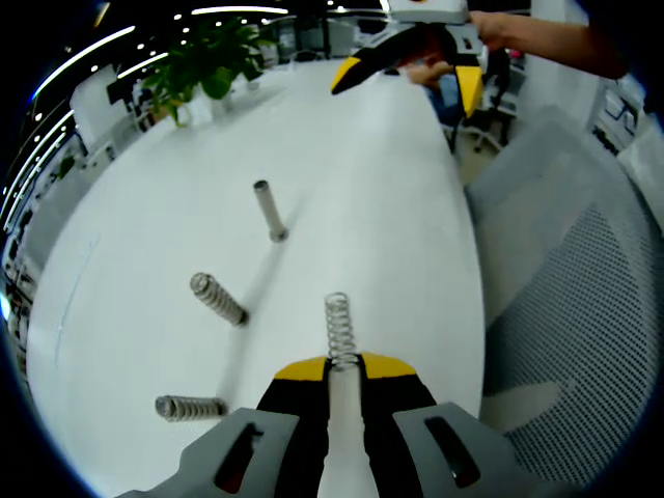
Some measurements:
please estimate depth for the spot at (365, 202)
Around 0.211 m.
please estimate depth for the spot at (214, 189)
Around 0.242 m.
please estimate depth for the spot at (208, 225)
Around 0.205 m.
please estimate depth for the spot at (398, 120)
Around 0.339 m.
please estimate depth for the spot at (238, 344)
Around 0.136 m.
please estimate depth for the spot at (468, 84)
Around 0.101 m.
